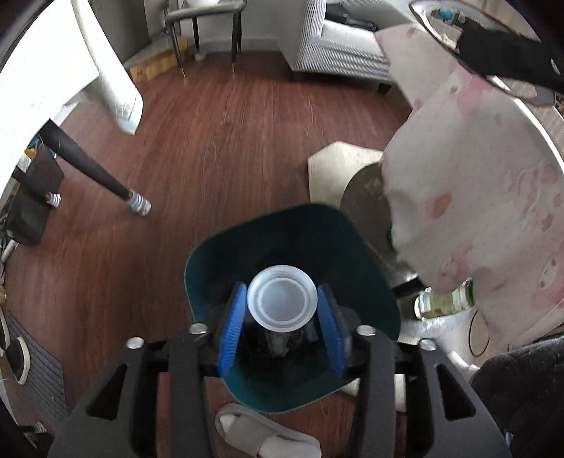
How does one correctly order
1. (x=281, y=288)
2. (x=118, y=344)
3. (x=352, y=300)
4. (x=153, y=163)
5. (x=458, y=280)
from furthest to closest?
(x=153, y=163) > (x=118, y=344) > (x=352, y=300) > (x=458, y=280) > (x=281, y=288)

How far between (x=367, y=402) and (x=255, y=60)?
1510 millimetres

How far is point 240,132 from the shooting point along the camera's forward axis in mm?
719

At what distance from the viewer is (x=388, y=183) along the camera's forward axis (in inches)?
6.94

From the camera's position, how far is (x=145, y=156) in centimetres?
64.8

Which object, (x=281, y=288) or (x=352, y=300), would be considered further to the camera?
(x=352, y=300)

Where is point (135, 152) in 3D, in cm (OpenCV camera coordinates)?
(-55.7, -31.3, 65.6)

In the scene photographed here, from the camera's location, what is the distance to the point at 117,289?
46.1 centimetres

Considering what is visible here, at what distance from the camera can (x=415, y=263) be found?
0.218 m

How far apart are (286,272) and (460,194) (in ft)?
0.528

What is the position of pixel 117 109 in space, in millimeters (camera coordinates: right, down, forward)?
(-287, -218, 252)

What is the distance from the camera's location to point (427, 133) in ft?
0.420

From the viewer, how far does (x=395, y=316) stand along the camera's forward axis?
23.1 centimetres

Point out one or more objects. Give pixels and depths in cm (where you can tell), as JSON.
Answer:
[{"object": "white plastic cup", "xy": [282, 298], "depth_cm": 13.4}, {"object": "glass bottle", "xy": [444, 301]}, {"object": "dark green bin", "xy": [247, 384], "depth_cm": 23.6}]

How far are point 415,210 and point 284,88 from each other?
0.984m

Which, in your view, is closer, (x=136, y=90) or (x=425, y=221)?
(x=425, y=221)

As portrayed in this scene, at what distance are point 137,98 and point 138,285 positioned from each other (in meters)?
0.450

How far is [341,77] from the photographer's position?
1.003 meters
